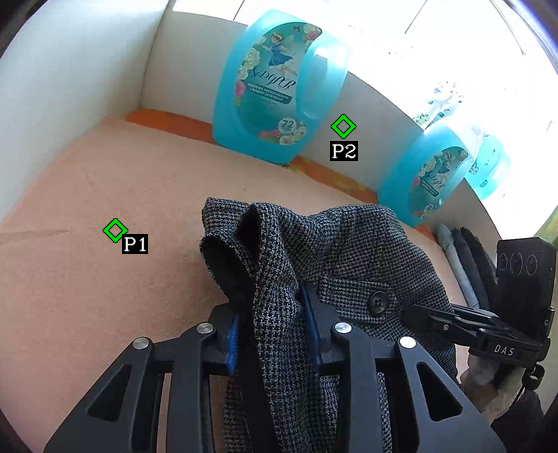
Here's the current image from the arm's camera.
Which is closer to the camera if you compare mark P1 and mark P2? Mark P1
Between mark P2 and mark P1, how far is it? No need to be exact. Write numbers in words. Thirty-six centimetres
